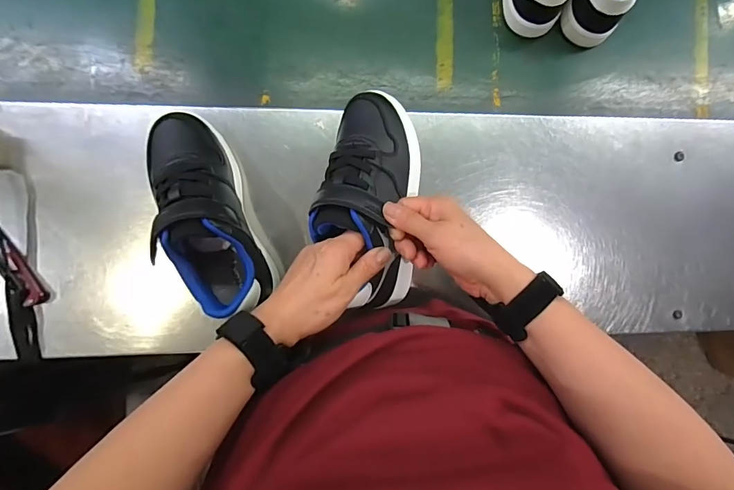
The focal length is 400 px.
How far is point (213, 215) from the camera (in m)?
0.354
